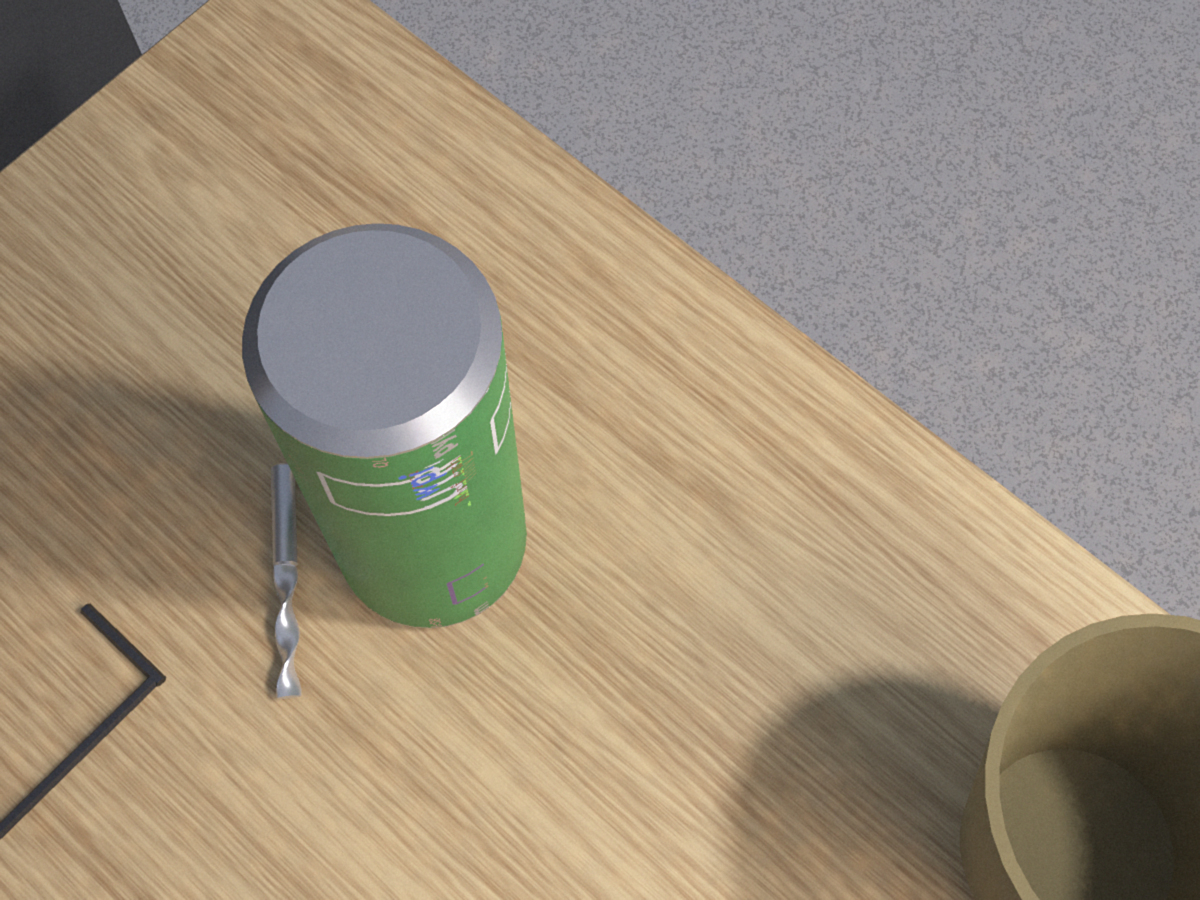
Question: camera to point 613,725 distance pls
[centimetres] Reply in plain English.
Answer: From the viewpoint of this photo, point 613,725 is 41.4 centimeters away.

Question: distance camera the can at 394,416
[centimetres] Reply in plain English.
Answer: The distance between the lens and the can at 394,416 is 30.2 centimeters.

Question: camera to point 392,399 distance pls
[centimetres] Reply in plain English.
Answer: The distance from the camera to point 392,399 comes out to 30.3 centimeters.

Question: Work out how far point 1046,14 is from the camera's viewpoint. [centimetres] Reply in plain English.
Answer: In this image, the depth of point 1046,14 is roughly 140.6 centimeters.

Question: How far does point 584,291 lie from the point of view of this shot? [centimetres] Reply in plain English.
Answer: The z-distance from the camera to point 584,291 is 46.3 centimeters.

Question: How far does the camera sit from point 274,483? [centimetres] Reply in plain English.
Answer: In camera coordinates, point 274,483 has a depth of 43.3 centimeters.

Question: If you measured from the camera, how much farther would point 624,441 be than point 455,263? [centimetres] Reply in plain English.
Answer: The depth gap between point 455,263 and the farther point 624,441 is 13.0 centimeters.

